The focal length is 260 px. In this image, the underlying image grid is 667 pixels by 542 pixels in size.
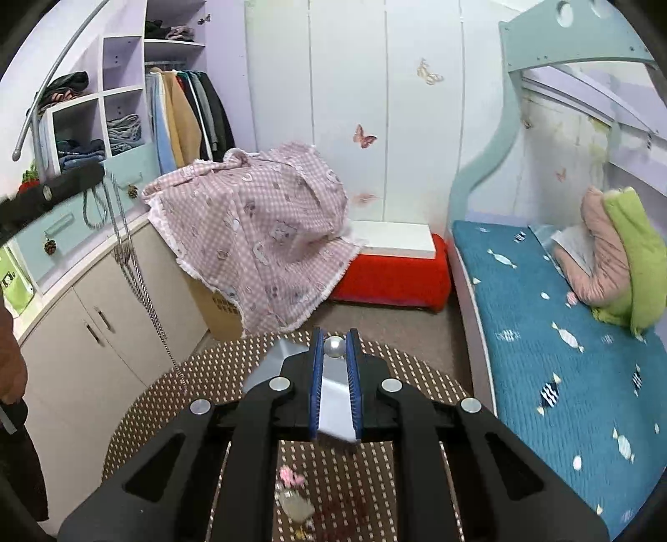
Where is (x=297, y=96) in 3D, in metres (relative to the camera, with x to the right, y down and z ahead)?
(-0.189, -0.942, 1.148)

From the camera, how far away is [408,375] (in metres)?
0.338

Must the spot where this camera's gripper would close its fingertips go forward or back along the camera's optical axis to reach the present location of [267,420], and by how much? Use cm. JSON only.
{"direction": "back", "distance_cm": 6.7}

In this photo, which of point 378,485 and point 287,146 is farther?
point 287,146

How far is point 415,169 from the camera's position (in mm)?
1270

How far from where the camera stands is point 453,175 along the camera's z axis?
1231 millimetres

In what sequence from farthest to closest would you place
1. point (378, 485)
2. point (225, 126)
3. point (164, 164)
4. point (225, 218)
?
point (225, 126) → point (164, 164) → point (225, 218) → point (378, 485)

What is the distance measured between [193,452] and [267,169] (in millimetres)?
985

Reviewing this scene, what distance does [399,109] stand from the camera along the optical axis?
1.099 m

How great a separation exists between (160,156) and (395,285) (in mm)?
1291

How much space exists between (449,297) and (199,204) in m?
1.406

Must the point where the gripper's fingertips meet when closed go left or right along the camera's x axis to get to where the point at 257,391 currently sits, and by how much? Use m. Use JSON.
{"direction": "left", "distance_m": 0.025}

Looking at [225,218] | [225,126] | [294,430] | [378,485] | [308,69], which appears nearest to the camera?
[294,430]

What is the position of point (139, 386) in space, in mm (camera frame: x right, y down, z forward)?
(-818, 484, 776)

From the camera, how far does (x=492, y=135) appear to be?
3.396ft

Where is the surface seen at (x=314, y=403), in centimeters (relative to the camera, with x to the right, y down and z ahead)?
(-0.6, 4.2, 7.5)

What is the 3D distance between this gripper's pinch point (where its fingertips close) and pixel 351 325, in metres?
1.249

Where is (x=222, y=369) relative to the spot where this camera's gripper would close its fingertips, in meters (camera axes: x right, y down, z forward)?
(-0.174, 0.116, 0.229)

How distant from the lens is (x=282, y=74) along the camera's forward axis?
3.530ft

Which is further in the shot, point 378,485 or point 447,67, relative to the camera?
point 447,67

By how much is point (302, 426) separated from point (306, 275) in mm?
1121

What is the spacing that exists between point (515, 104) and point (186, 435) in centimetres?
158.0

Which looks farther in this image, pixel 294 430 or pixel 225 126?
pixel 225 126

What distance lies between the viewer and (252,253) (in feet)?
2.696

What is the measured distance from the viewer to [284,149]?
1.182m

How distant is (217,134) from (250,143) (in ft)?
0.735

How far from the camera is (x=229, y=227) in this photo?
0.787 metres
